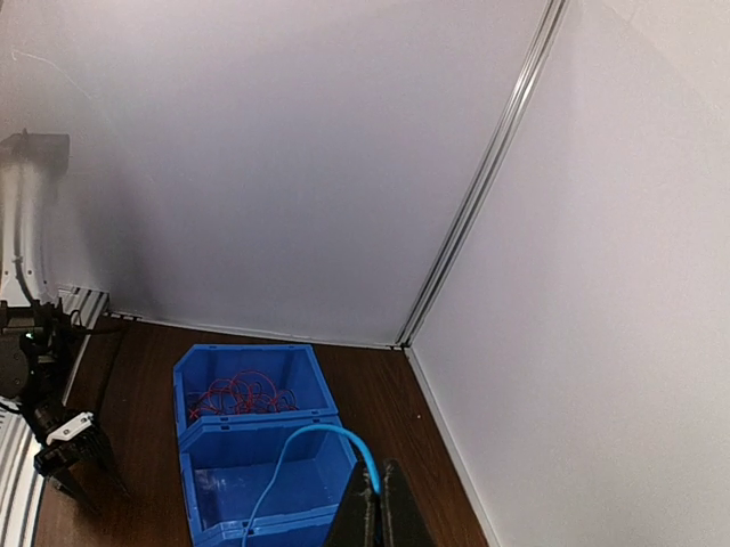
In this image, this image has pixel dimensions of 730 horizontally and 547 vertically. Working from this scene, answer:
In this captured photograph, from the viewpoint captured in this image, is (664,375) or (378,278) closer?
(664,375)

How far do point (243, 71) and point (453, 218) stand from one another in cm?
52.2

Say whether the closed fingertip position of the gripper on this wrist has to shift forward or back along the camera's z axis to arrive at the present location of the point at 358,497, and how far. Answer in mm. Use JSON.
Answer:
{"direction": "back", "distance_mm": 20}

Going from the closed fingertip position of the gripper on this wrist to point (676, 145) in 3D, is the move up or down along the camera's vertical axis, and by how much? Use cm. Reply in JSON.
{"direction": "up", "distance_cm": 22.3}

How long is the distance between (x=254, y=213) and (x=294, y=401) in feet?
1.177

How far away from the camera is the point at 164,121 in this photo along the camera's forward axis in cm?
56.6

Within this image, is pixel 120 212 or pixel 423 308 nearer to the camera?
pixel 120 212

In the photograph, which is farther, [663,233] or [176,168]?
[176,168]

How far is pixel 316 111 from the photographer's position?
0.631m

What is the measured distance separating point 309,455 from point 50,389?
40.6cm

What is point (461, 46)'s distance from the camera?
61.5 centimetres

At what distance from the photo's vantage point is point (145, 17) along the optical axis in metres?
0.457

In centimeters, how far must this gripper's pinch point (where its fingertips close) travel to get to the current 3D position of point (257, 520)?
39.2

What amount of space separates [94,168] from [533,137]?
2.698ft

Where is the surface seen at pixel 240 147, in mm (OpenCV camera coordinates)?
(-229, -217, 632)

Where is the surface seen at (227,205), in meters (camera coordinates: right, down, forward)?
(-0.268, -0.122, 0.687)

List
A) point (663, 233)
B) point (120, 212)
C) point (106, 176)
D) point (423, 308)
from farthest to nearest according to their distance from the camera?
point (423, 308), point (120, 212), point (106, 176), point (663, 233)

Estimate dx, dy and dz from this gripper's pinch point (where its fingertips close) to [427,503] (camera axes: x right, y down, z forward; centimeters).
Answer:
(9.6, 34.7, 49.1)

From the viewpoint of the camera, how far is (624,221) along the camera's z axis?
46.8 cm

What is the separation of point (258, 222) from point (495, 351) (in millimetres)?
512

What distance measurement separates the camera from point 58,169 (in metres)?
0.393

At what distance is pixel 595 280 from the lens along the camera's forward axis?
506 mm

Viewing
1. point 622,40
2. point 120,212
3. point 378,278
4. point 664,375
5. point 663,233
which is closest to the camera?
point 664,375

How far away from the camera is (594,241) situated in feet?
1.694

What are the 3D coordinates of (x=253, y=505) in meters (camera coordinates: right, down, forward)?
(-0.173, 0.347, 0.483)

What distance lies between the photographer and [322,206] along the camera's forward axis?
73.8 cm

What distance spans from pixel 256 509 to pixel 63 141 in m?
0.580
